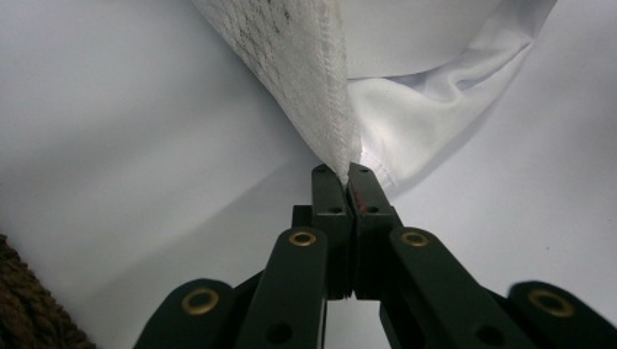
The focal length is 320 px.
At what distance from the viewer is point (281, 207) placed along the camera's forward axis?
123 mm

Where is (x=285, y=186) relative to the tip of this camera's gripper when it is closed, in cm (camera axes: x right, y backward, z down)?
(-1.9, -1.3, -0.2)

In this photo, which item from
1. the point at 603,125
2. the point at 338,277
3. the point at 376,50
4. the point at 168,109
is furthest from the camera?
the point at 603,125

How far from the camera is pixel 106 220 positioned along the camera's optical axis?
105 mm

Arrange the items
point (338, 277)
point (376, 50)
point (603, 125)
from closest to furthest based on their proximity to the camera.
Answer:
point (338, 277)
point (376, 50)
point (603, 125)

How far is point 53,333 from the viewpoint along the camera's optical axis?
84 mm

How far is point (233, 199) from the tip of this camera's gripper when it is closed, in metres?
0.039

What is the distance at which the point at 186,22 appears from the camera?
0.431 feet

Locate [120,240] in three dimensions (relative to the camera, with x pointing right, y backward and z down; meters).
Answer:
(-0.063, -0.105, 0.022)

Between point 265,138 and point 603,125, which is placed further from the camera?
point 603,125

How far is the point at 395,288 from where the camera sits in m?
0.066

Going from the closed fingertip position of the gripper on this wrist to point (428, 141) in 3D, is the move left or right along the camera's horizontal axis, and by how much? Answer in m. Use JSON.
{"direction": "right", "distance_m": 0.046}

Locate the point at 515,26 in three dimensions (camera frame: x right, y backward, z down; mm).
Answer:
(124, -185, -87)

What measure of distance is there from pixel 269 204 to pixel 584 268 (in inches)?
6.32

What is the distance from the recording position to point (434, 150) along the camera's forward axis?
0.487ft

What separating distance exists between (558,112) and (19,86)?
256 millimetres

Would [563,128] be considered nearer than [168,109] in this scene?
No

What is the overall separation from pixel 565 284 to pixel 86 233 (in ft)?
0.672

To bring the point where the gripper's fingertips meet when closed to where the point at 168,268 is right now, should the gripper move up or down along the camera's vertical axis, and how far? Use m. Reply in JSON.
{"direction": "down", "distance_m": 0.025}

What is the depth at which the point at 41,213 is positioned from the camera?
10.0cm

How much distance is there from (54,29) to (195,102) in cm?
5.6

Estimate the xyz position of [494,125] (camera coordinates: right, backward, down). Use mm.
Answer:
(98, -165, -25)

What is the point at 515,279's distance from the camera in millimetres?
143

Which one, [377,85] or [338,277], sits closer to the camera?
[338,277]

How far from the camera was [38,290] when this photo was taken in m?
0.087

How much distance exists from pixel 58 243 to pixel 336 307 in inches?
3.80

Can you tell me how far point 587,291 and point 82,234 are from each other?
0.219 metres
